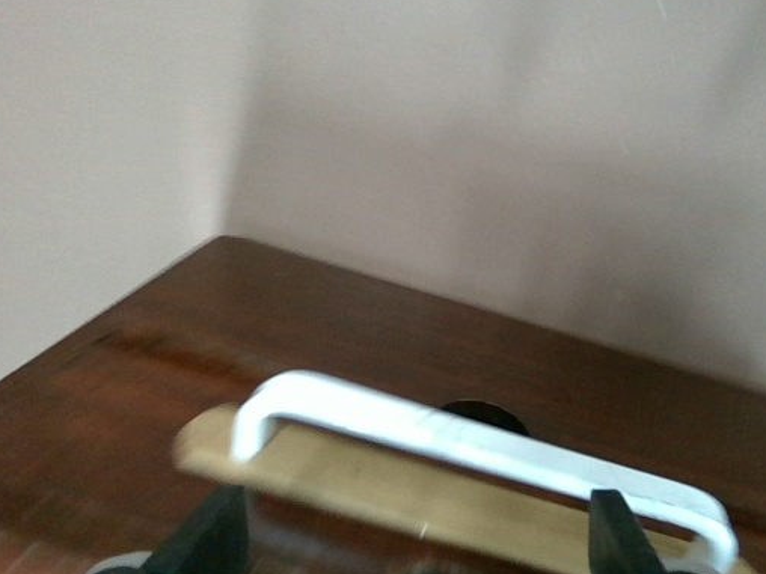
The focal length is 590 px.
<question>The white handle at (481, 442), left of the hand or right of it?</question>
<answer>Right</answer>
<question>From the camera, how far is the white handle at (481, 442)? Roughly is fine.</question>
<answer>Approx. 7 in</answer>
